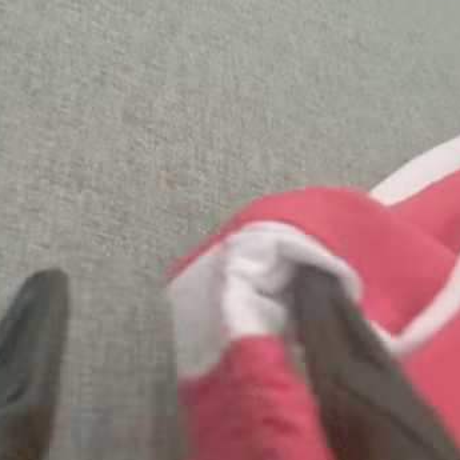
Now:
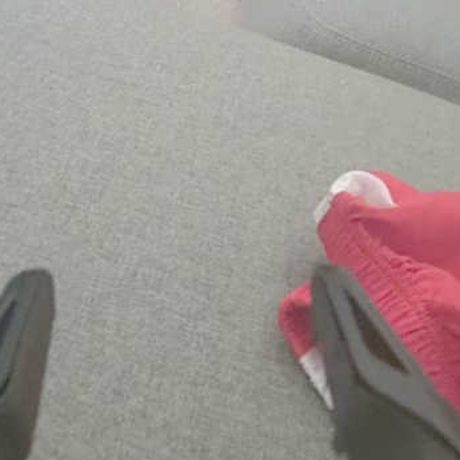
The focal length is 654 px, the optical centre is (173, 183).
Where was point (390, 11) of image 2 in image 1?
out of view
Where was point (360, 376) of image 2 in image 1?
on the gripper
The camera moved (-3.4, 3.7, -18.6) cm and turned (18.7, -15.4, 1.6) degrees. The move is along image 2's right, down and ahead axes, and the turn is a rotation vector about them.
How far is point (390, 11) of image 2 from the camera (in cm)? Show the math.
Match in image 1: out of view, so can't triangulate
Depth ≈ 68.6 cm
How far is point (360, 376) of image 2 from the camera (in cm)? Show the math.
Match in image 1: it moves with the camera, so can't triangulate
Depth ≈ 8.0 cm
